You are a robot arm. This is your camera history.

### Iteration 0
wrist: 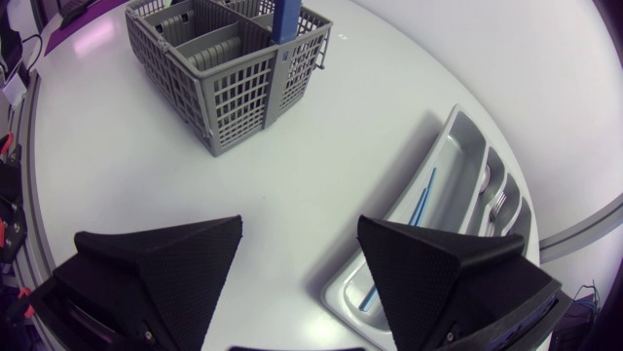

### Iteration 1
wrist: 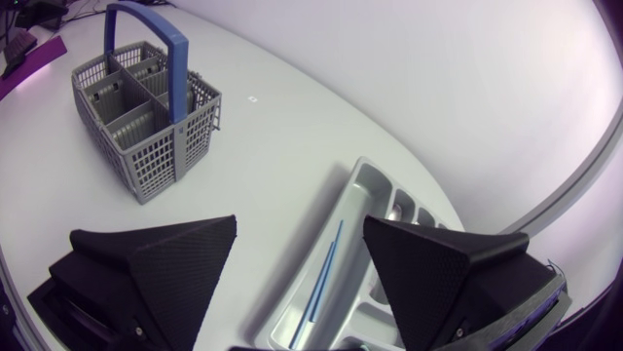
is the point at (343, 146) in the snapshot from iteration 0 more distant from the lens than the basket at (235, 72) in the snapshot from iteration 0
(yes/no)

yes

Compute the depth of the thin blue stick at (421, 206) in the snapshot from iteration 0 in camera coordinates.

roughly 24.9 cm

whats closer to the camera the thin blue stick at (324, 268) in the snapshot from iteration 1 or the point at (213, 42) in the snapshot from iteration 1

the thin blue stick at (324, 268) in the snapshot from iteration 1

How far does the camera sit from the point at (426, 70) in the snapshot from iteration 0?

roughly 43.6 cm

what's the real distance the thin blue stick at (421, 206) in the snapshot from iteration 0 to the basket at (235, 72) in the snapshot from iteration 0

roughly 25.4 cm

